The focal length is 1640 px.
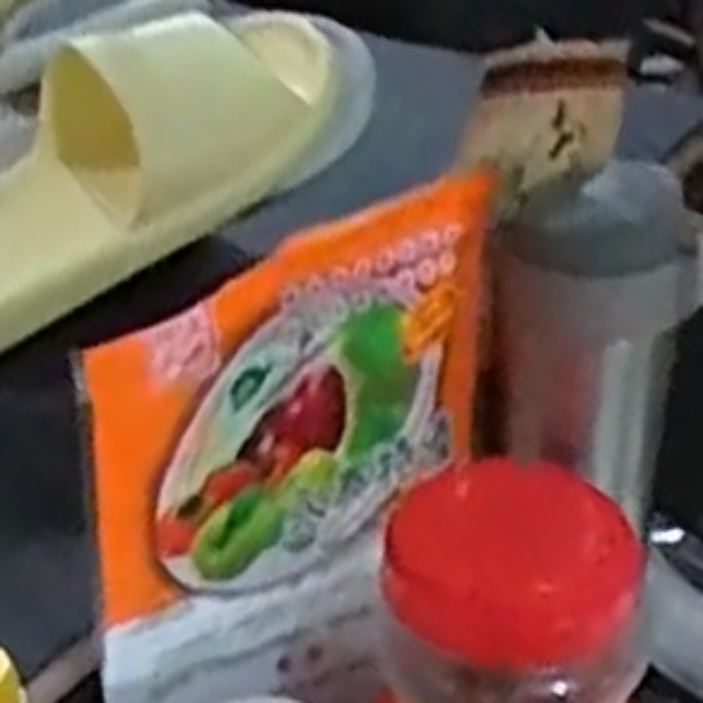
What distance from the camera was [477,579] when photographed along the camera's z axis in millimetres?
536

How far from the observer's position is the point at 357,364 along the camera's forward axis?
564mm

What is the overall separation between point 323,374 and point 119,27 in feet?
0.990

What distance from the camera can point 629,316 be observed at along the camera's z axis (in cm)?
59.0

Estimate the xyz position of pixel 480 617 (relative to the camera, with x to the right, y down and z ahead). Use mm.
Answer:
(43, 88, 536)

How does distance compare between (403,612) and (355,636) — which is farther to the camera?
(355,636)

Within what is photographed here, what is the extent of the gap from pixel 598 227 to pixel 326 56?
0.255 metres

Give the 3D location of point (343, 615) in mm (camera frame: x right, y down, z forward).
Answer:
(-3, 99, 611)

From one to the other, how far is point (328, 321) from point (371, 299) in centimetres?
2.1

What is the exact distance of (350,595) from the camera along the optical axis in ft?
2.000

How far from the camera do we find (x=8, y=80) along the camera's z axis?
2.776 feet

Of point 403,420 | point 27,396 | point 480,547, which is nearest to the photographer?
point 480,547

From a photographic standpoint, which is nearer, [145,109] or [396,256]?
[396,256]

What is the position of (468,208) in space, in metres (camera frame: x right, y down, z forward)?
(0.040, -0.049, 0.579)

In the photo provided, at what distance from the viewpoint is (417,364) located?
58.8 centimetres

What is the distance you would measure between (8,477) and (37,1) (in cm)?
25.3

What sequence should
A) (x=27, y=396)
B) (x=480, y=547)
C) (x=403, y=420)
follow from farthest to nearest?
(x=27, y=396) → (x=403, y=420) → (x=480, y=547)

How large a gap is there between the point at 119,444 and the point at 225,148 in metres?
0.283

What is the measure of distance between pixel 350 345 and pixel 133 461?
3.72 inches

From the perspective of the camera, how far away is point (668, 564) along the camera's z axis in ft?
2.205

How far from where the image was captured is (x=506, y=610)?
0.537m

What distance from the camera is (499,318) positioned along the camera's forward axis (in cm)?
60.7

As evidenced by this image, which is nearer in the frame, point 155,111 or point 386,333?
point 386,333
